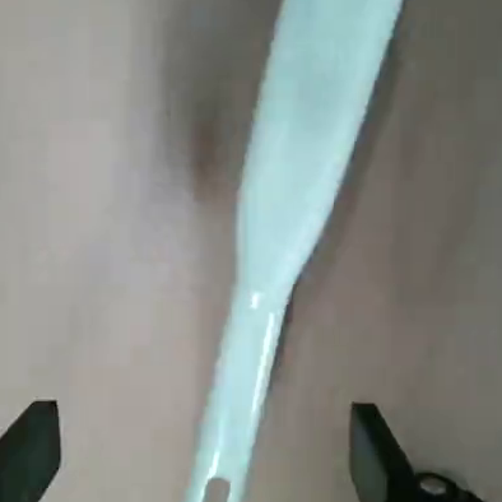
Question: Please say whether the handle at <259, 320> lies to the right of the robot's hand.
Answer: Yes

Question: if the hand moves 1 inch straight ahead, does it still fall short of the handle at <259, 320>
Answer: Yes

